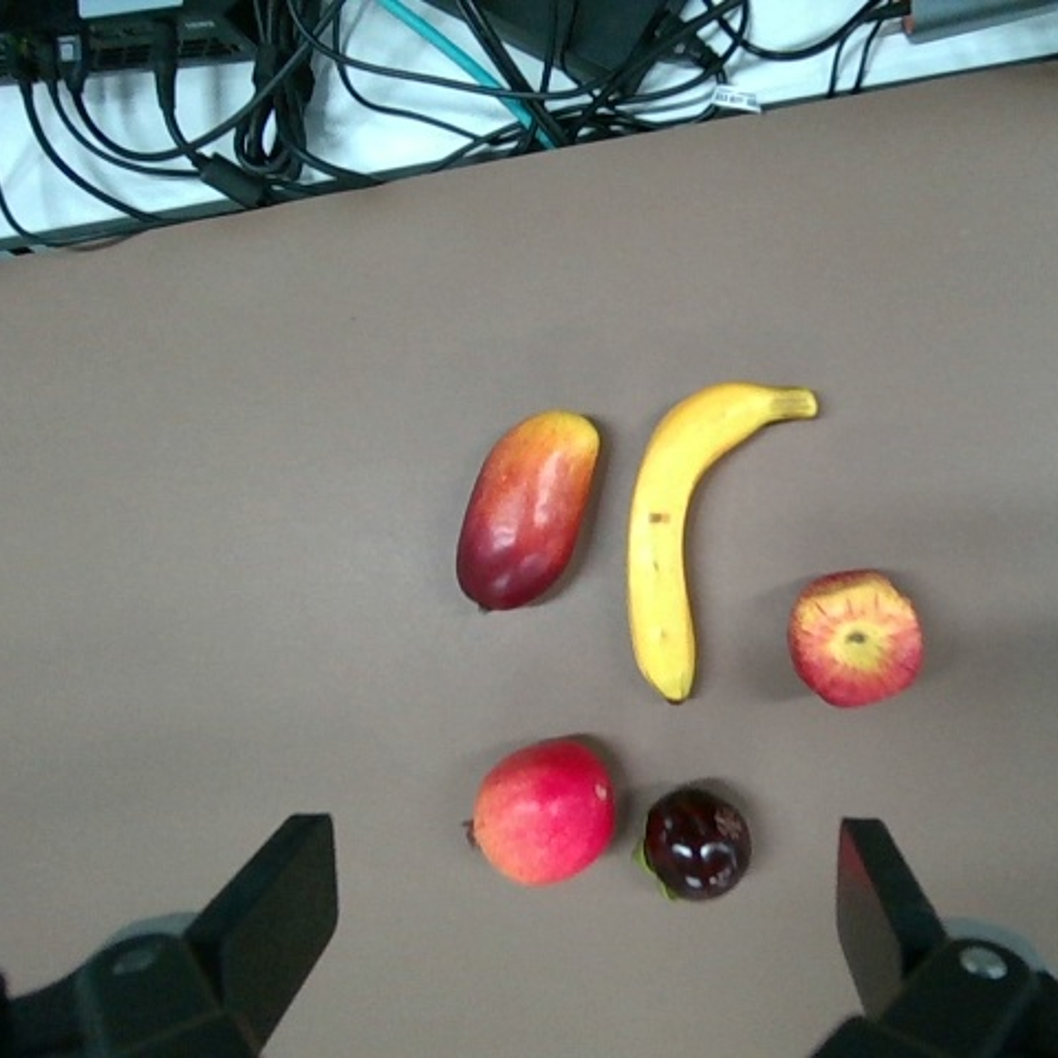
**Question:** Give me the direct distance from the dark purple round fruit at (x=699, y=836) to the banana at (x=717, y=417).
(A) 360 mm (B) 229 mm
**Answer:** B

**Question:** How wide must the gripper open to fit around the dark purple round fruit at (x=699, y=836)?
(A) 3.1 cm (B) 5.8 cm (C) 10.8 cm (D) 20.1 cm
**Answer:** B

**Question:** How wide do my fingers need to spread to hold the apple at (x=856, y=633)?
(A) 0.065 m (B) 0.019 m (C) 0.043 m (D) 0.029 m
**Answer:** A

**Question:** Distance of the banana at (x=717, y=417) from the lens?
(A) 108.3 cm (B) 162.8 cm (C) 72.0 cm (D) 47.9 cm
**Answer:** D

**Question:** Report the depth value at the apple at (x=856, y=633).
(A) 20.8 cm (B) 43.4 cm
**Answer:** B

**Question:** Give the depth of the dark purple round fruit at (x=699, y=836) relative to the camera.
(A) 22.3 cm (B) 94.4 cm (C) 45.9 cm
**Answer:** C

